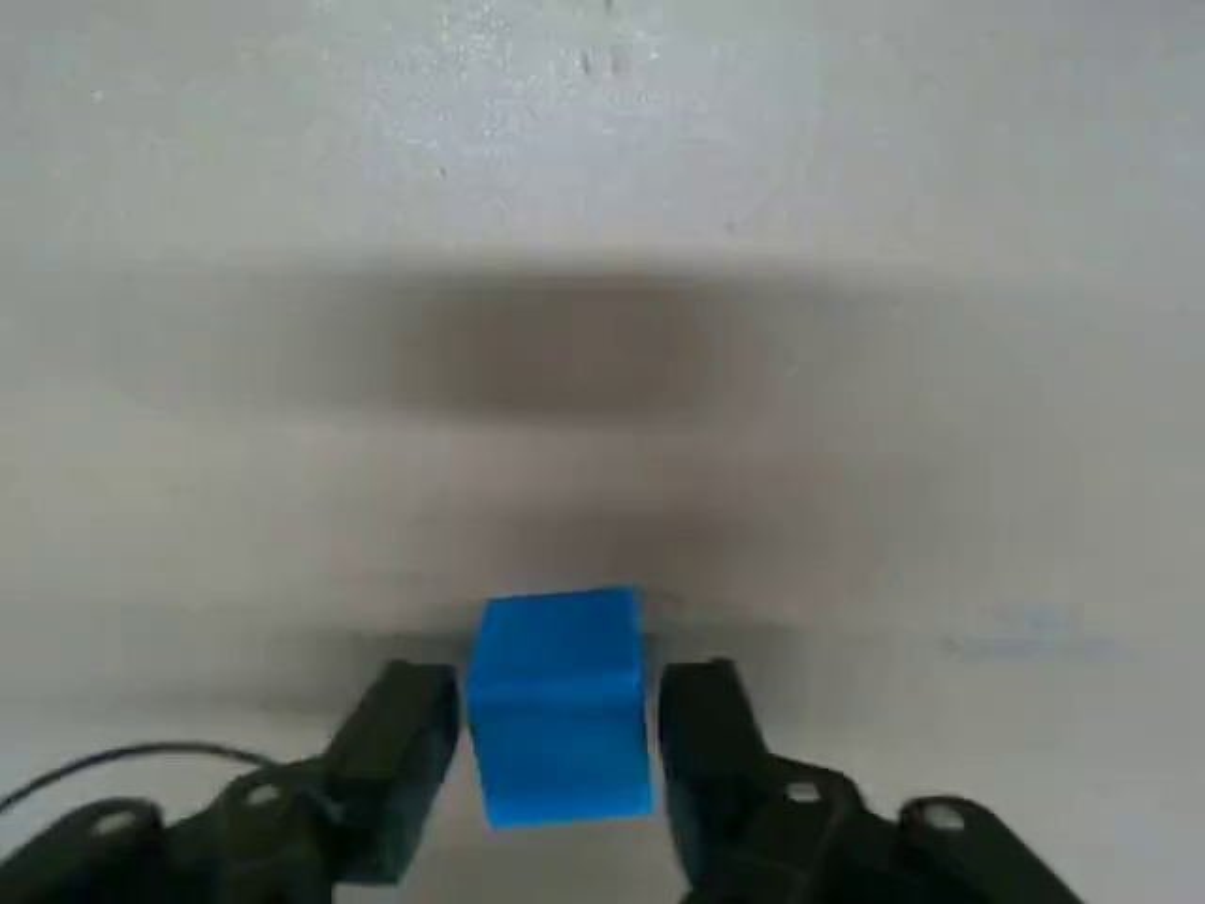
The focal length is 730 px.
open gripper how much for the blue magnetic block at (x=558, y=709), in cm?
Maybe 3.3 centimetres.

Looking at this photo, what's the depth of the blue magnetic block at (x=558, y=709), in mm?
Roughly 134 millimetres from the viewpoint.

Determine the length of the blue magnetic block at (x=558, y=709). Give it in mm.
Around 46 millimetres long.

